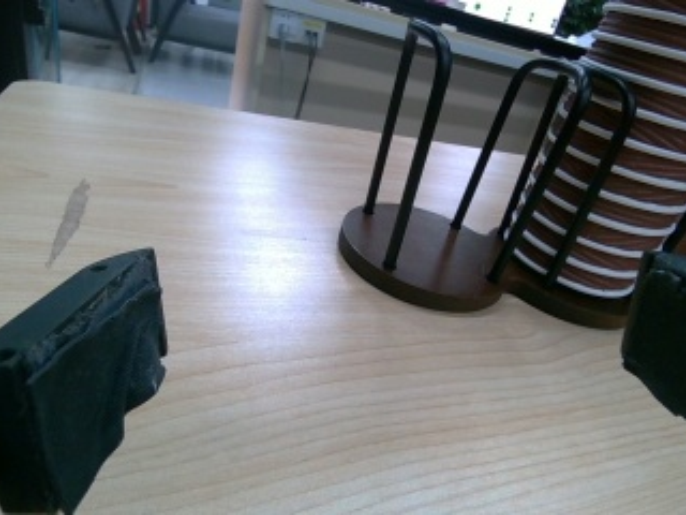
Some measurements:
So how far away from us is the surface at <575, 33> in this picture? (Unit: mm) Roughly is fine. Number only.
2024
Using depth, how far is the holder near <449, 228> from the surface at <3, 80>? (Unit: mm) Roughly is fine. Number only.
1288
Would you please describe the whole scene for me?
A light wooden table holds a dark rack with black upright loops, and a tall brown stack with white rims stands in its right section. Two dark gripper fingers show at the left and right edges. Behind the table there are power sockets with cables, part of a screen and some furniture legs.
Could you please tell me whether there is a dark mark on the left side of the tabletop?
Yes, there is a dark mark on the left side of the tabletop.
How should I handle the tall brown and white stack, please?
Gently, keeping it upright.
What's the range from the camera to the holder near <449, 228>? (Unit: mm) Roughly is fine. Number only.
323
